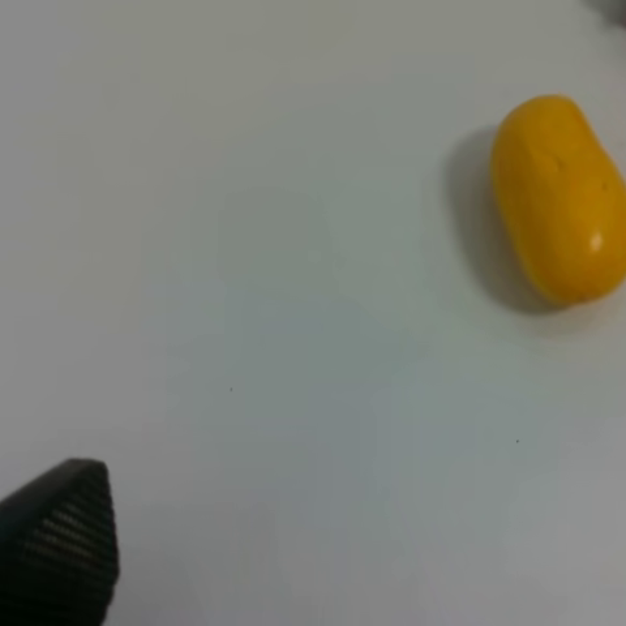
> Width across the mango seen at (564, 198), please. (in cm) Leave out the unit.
5.9
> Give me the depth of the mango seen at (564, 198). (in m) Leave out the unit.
0.359
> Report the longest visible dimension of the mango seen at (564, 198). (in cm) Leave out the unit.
10.3
